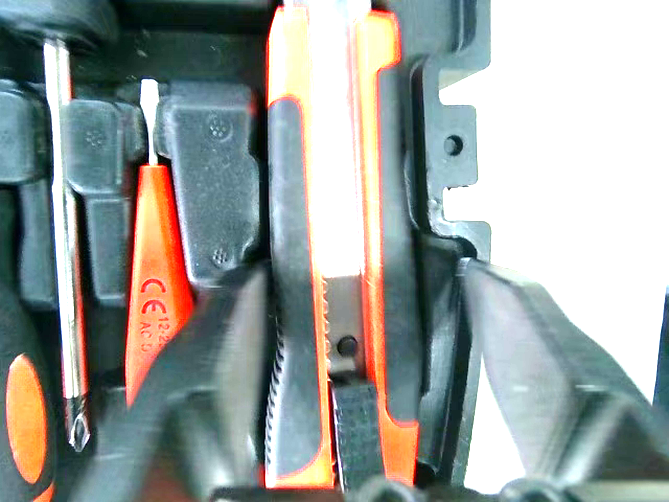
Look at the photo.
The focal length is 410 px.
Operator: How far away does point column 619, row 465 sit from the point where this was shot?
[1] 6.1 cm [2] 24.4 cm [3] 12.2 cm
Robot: [1] 6.1 cm
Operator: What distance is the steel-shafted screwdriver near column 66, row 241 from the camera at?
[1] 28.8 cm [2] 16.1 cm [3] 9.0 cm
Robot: [3] 9.0 cm
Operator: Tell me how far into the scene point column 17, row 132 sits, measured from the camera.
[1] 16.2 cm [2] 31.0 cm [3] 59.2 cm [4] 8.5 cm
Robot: [4] 8.5 cm
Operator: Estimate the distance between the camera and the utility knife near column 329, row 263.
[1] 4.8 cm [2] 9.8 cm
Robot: [2] 9.8 cm
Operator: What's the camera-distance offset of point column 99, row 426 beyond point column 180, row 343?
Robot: 2.3 cm
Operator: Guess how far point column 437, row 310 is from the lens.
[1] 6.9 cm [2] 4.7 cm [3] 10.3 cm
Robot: [3] 10.3 cm
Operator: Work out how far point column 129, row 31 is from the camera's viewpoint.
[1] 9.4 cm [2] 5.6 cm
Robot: [1] 9.4 cm
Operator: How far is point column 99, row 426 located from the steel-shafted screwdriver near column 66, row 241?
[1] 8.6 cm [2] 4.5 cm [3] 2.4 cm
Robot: [2] 4.5 cm
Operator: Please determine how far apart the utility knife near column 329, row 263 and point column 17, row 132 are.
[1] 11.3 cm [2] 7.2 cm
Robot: [2] 7.2 cm
